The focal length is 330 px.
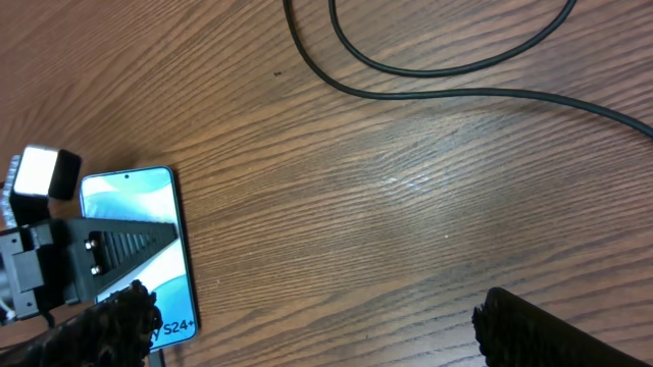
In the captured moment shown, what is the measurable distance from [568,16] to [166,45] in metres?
0.329

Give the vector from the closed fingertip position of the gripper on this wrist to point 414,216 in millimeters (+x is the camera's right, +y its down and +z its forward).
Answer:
(65, -10, 140)

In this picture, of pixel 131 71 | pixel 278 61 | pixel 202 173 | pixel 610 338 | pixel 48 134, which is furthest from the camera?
pixel 48 134

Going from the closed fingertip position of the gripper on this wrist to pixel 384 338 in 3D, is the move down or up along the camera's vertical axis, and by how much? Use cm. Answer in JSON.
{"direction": "down", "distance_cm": 8.0}

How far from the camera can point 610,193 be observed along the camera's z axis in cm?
19.5

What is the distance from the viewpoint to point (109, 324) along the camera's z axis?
0.237 ft

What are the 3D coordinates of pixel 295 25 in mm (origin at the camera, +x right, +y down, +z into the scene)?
(-23, -128, 271)

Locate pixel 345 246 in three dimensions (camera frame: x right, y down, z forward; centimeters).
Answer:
(1.7, 4.9, 25.3)

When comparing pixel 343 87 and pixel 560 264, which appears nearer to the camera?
pixel 560 264

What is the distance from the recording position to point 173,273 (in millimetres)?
297

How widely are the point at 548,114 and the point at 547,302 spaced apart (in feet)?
0.388

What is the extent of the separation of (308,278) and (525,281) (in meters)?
0.152

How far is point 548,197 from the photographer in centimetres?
20.7

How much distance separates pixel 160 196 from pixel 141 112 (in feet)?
0.316

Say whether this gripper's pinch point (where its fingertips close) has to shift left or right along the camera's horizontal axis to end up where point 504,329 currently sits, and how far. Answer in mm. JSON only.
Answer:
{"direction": "right", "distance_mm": 46}

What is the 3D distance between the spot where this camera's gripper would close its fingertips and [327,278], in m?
0.168

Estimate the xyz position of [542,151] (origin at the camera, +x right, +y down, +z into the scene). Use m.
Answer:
(0.139, -0.019, 0.208)

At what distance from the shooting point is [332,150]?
25.8 centimetres

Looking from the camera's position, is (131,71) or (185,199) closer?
(185,199)

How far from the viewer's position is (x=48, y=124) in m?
0.385

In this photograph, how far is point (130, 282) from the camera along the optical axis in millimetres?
289

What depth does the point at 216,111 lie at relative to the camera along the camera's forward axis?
0.298m

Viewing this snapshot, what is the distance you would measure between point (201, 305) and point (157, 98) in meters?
0.203

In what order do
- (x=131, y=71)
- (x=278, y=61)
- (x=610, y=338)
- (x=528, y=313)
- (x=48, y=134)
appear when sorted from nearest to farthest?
(x=528, y=313) < (x=610, y=338) < (x=278, y=61) < (x=131, y=71) < (x=48, y=134)

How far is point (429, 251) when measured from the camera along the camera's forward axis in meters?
0.231

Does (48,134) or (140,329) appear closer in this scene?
(140,329)

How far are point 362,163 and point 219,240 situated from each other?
0.145m
